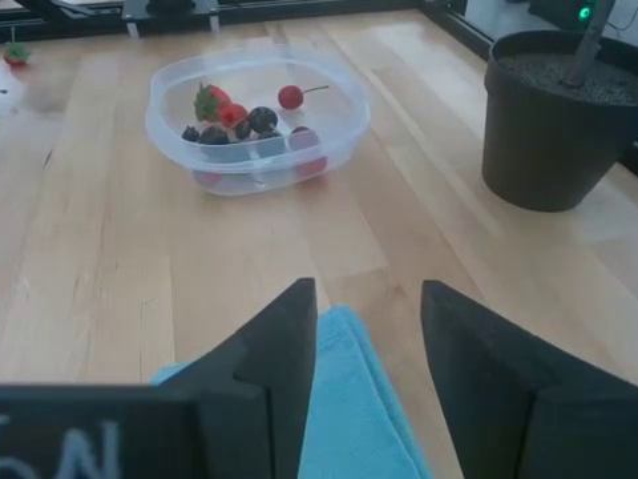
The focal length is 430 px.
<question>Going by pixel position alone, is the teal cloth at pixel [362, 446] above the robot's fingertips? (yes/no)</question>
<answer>No.</answer>
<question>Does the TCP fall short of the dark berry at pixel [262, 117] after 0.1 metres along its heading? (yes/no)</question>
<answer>Yes.</answer>
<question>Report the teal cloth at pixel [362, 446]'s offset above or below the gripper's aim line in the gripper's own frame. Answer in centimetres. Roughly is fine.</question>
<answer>Down 9 centimetres.</answer>
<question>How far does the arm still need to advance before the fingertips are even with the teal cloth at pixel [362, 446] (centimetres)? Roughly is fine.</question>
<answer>4 centimetres.</answer>
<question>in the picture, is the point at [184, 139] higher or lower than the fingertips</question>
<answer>Higher.</answer>
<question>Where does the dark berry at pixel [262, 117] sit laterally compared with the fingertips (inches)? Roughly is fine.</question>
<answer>Left 3 inches.</answer>
